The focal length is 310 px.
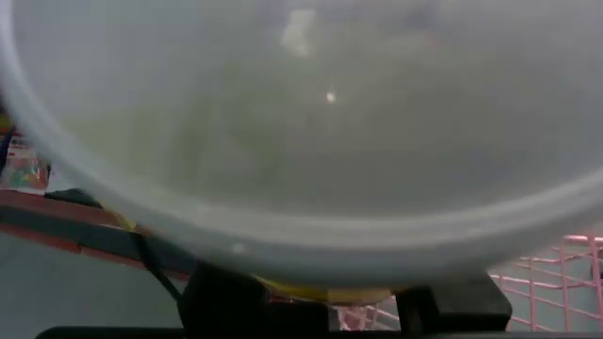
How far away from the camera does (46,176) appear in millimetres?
582

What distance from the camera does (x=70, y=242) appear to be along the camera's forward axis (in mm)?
1031

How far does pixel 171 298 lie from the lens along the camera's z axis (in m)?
0.923

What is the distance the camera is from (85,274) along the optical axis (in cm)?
104.8

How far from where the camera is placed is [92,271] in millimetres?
1043

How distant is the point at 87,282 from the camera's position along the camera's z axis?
3.394 feet

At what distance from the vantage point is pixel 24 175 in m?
0.601

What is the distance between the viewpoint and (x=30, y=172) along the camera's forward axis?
596 millimetres

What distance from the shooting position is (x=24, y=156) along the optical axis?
60.9 cm
